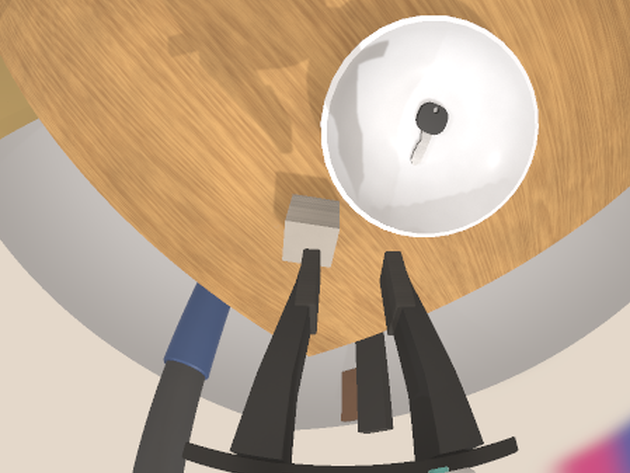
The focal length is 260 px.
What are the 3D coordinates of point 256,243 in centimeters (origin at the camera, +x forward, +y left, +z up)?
(22.2, 5.1, -0.6)

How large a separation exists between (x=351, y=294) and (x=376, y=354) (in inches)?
55.27

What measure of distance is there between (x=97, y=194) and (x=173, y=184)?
1.74 metres

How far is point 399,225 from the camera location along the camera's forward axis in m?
0.16

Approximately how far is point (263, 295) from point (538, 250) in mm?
297

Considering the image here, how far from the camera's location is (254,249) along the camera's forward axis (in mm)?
226

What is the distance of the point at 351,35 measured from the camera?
121 mm

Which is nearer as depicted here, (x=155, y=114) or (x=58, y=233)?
(x=155, y=114)

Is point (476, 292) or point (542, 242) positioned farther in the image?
point (476, 292)

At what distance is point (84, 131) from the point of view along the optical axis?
16.0 centimetres

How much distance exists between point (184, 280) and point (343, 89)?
74.44 inches

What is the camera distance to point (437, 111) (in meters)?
0.14

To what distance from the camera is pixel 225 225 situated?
0.21 metres

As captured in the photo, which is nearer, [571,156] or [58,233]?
[571,156]

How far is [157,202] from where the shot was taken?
0.665ft

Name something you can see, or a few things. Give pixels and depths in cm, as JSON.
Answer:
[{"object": "block", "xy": [310, 228], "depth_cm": 16.6}, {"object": "bowl", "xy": [452, 157], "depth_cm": 15.9}, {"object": "key", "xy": [428, 128], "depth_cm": 14.5}]

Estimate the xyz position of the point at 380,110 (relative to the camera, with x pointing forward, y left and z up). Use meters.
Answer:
(0.145, -0.040, 0.077)

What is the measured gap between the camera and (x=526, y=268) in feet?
4.76
